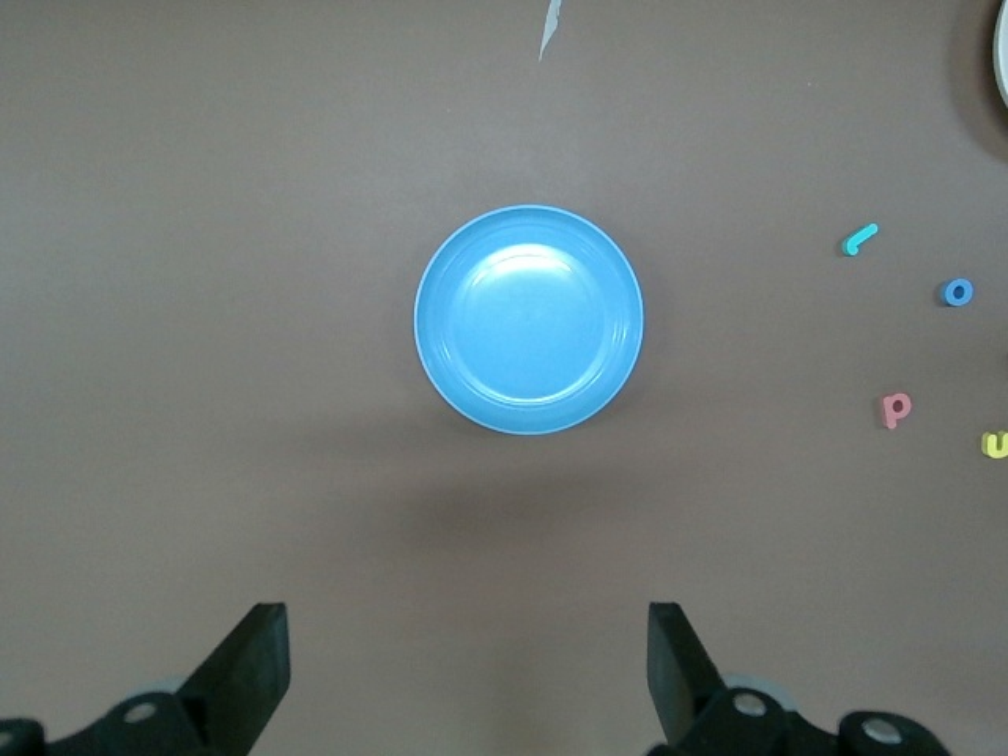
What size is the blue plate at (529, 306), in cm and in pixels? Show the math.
Real span ≈ 19.7 cm
Edge pixels: (448, 400), (610, 238)
Span in pixels = √((610 − 448)² + (400 − 238)²) = 229 px
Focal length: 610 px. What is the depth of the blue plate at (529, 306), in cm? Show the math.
Distance from the camera = focal length × real span ÷ span in pixels = 610 × 19.7 ÷ 229 = 52.5 cm
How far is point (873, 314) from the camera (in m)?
0.554
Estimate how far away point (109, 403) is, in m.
0.551
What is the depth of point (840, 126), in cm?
52.7
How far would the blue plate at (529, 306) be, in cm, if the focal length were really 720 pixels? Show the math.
Distance from the camera = focal length × real span ÷ span in pixels = 720 × 19.7 ÷ 229 = 61.9 cm
